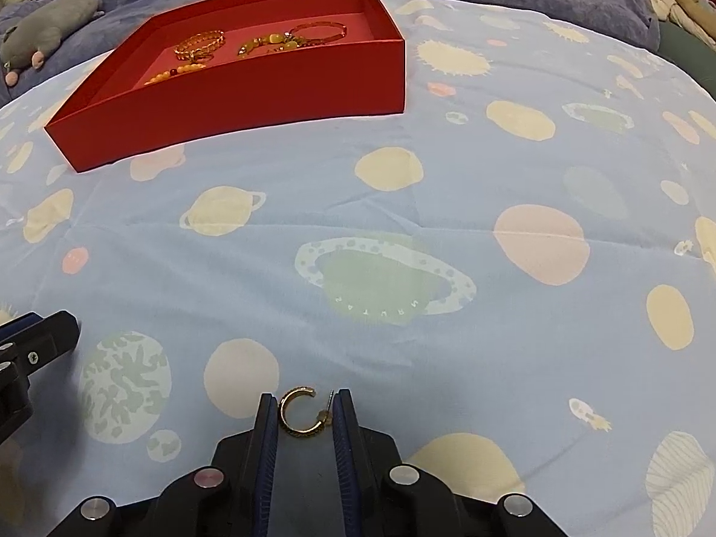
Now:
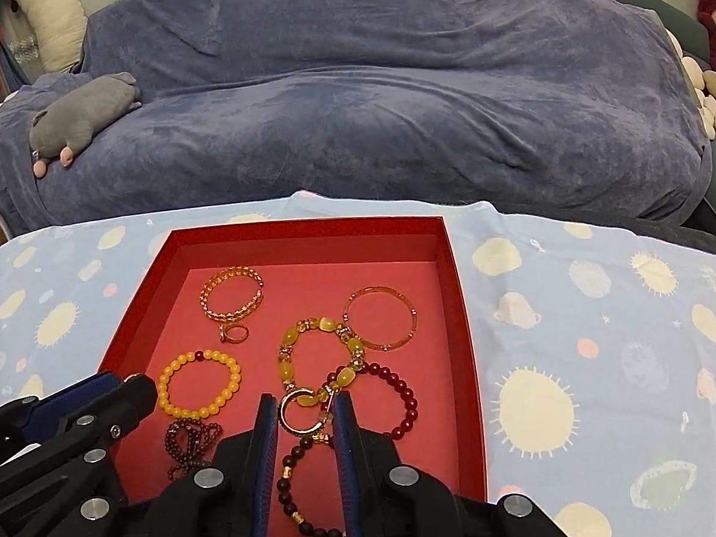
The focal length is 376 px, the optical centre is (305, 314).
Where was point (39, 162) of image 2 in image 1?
[11, 73]
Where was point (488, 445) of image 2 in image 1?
[412, 67]
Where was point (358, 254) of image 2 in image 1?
[299, 11]
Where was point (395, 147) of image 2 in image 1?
hidden
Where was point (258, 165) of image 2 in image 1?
hidden
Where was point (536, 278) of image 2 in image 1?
[449, 16]
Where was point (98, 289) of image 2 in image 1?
hidden
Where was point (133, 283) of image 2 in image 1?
hidden
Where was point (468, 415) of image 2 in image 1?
[384, 32]
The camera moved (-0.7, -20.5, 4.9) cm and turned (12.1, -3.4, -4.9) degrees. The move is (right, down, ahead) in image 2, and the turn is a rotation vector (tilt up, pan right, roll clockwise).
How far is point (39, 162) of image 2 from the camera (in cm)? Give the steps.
Same point in image 1: (11, 73)
Lens distortion: too large to triangulate
Depth by eye: about 88.2 cm
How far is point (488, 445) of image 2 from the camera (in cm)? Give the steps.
Same point in image 1: (412, 67)
Lens distortion: too large to triangulate
Depth by eye: about 20.3 cm
